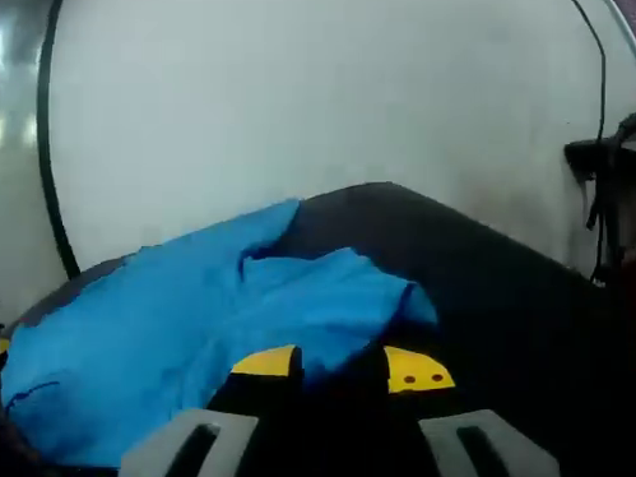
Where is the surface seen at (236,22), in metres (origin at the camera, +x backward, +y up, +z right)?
(-0.546, 0.592, -0.247)

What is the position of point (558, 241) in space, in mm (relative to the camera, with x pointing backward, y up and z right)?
(-718, -27, 906)

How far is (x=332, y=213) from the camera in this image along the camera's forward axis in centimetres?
44.7

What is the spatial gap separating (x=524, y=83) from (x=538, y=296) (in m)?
0.825

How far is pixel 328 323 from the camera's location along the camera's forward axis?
0.499 ft

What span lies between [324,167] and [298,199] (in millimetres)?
106

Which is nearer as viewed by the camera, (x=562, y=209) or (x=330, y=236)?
(x=330, y=236)

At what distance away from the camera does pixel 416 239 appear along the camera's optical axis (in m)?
0.259

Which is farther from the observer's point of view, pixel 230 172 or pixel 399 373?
pixel 230 172

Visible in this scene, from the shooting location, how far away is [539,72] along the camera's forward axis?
516 millimetres

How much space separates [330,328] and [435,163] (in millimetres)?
644

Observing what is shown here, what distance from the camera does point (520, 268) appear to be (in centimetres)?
15.5

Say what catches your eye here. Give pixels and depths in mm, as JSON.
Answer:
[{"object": "pale wall", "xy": [320, 73], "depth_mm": 592}]

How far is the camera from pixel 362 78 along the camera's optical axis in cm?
59.2

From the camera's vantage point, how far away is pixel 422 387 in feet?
0.239

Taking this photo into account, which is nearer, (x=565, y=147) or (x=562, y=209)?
(x=565, y=147)

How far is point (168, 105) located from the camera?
0.625 m

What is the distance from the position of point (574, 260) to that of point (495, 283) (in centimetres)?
112.2
